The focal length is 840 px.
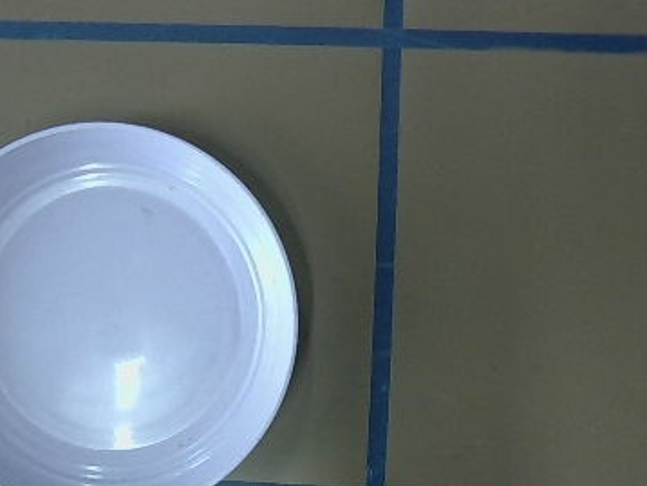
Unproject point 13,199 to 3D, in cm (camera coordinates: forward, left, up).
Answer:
(42.8, 16.1, 2.3)

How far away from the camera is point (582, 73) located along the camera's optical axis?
44.7 cm

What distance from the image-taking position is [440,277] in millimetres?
440

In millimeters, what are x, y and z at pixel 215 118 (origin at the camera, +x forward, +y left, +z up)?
(443, 57, 66)

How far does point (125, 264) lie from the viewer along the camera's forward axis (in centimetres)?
43.5

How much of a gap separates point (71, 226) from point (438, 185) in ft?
0.635

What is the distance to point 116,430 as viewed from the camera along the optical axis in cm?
43.0

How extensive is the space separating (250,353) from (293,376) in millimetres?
27

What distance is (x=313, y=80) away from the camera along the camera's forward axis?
1.459 feet

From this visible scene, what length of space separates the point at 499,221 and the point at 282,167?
0.116 meters

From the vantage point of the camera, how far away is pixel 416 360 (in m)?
0.437

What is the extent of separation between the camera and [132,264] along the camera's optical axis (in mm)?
435

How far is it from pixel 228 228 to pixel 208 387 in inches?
3.30

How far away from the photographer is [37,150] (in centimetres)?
41.9

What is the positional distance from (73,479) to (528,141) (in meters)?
0.294

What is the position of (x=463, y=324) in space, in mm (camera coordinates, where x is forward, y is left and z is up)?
(439, -73, -43)

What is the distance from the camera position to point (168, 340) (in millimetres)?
433

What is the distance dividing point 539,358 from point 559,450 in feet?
0.160
